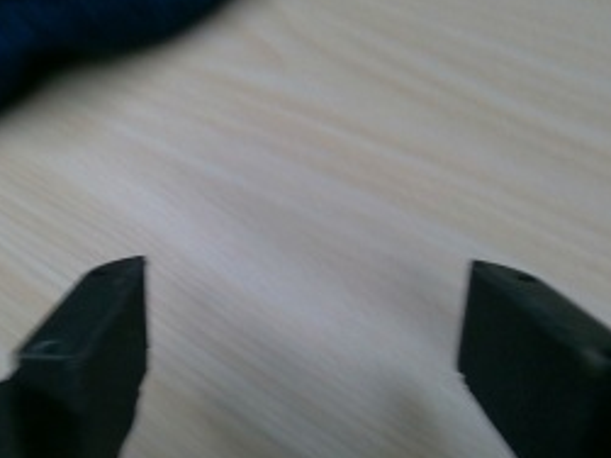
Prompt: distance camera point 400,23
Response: 18.9 cm

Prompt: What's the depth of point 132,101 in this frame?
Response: 16.8 cm

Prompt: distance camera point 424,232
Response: 14.6 cm

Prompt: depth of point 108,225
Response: 14.3 cm

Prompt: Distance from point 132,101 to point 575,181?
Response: 13.4 cm

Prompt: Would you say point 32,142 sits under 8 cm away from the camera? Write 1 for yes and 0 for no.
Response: 0

